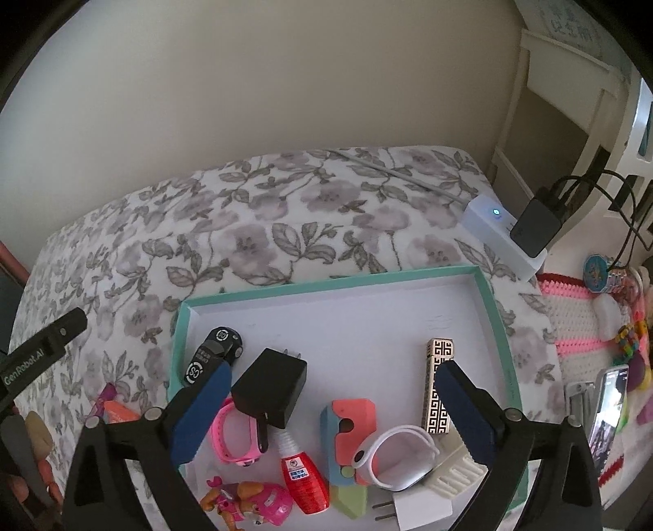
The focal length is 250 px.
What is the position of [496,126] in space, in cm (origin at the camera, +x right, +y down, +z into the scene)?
(32.0, -31.2, 33.2)

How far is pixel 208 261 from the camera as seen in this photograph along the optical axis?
0.275m

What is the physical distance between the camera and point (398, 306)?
226 mm

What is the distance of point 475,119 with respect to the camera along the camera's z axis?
1.089 ft

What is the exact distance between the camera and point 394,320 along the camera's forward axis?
22.1cm

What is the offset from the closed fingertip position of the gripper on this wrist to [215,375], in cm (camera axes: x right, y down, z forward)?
(-4.8, -0.1, -4.0)

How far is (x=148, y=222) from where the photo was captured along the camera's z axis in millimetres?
331

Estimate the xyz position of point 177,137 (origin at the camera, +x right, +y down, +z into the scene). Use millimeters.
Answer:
(-292, -285, 348)

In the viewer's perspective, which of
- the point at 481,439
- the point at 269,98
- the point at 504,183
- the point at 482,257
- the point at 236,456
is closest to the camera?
the point at 481,439

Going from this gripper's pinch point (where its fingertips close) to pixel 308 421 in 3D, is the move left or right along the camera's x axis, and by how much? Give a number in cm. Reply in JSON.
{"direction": "left", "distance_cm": 2.0}

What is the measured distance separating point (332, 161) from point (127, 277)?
354mm

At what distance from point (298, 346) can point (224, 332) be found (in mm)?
68

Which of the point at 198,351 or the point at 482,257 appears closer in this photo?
the point at 198,351

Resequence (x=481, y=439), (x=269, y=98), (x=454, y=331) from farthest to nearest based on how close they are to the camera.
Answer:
(x=269, y=98) → (x=454, y=331) → (x=481, y=439)

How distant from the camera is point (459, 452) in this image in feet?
0.405

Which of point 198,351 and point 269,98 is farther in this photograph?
point 269,98

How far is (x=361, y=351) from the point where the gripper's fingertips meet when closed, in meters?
0.086

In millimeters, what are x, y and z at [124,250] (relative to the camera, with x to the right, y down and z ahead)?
(-335, -60, 304)

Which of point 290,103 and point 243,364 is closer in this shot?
point 243,364

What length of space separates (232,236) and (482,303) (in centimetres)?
27.8

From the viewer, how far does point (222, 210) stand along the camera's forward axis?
0.314m

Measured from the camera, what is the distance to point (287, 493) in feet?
0.458

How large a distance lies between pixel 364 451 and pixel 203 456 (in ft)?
0.486

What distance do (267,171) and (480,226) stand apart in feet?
1.017

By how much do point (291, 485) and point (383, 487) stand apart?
0.069 meters

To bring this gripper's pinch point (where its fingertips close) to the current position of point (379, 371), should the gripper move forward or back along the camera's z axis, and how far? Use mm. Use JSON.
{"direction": "forward", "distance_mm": 71}

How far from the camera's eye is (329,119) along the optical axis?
0.359 meters
